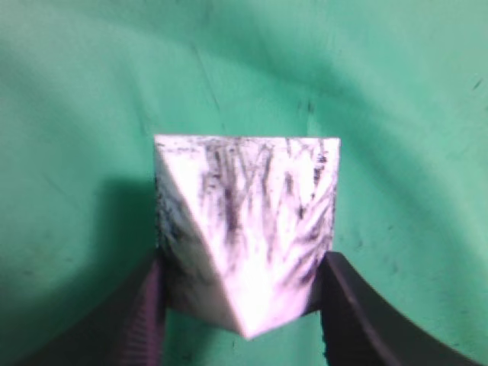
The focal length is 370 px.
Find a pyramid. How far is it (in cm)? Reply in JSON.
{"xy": [245, 211], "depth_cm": 10.0}
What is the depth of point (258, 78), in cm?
18.1
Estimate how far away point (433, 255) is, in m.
0.193
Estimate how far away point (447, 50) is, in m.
0.180
